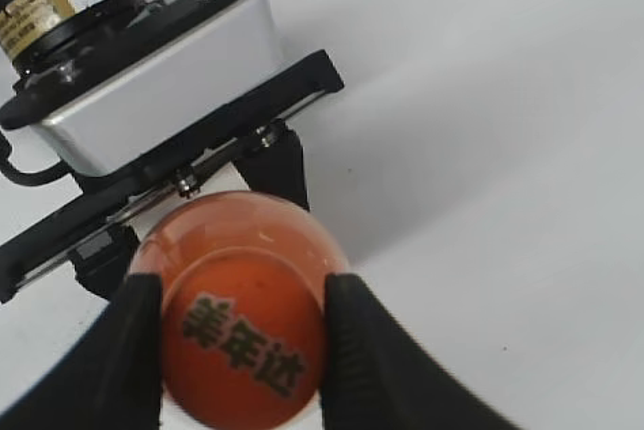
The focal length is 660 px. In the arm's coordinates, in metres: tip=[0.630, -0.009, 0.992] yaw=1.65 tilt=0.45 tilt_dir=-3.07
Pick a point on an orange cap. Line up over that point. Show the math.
Orange cap: at (242, 344)
Going straight down, the gripper lands at: (244, 329)
Error right in the image ≈ -0.001 m
Error up in the image ≈ 0.000 m
Image right, in the arm's axes = (cos(yaw), sin(yaw)) = (cos(1.65), sin(1.65)) = (-0.079, 0.997)
Image up, in the arm's axes = (-sin(yaw), cos(yaw)) = (-0.997, -0.079)
Move = error right · image right + error up · image up = -0.001 · (-0.079, 0.997) + 0.000 · (-0.997, -0.079) = (0.000, -0.001) m
Goal = tip + move = (0.630, -0.009) + (0.000, -0.001) = (0.630, -0.010) m
Length of the move = √(0.000² + (-0.001)²) = 0.001 m
Lined up before the move (within 0.02 m)? 0.001 < 0.02, so yes
